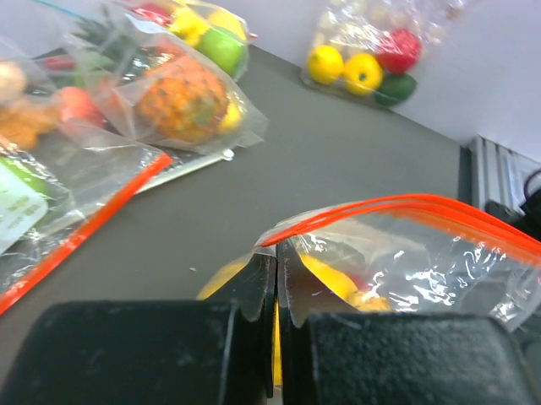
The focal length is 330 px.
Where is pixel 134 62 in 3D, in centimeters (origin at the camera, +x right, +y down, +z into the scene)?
(-15.2, -15.3, 35.6)

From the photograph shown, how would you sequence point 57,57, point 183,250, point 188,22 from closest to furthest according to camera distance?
point 183,250, point 57,57, point 188,22

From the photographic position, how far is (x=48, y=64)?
428mm

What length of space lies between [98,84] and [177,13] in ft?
0.92

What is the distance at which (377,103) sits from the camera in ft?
2.23

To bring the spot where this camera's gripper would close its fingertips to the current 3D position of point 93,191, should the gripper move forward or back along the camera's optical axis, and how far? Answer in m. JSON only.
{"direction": "forward", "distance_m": 0.175}

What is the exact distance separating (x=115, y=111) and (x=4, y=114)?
0.442ft

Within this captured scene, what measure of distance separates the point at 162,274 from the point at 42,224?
4.72 inches

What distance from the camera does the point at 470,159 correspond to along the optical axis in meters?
0.66

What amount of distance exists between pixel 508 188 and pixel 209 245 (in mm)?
570

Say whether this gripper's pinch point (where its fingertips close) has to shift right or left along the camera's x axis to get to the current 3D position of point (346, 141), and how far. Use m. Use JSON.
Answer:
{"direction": "right", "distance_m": 0.124}

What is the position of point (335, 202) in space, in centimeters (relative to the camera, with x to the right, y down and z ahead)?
(8.7, 0.0, 47.8)

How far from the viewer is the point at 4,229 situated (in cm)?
28.4

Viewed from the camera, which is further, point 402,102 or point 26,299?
point 402,102

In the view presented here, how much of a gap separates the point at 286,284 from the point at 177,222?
1.056ft

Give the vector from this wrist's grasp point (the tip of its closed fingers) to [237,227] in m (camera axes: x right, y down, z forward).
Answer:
(-0.046, 0.011, 0.259)

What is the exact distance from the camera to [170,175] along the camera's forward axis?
409 mm

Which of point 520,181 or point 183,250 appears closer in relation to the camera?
point 183,250

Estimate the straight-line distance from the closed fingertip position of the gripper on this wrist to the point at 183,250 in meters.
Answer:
0.25

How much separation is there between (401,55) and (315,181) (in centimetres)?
31.7

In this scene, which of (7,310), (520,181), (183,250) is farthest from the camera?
(520,181)

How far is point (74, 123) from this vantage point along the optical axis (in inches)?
15.07

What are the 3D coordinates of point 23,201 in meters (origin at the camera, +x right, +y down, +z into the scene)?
(-0.224, -0.002, 0.291)

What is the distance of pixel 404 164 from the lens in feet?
1.91

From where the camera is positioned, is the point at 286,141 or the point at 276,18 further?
the point at 276,18

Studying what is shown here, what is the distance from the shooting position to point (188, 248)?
373 mm

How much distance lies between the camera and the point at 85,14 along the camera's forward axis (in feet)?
1.26
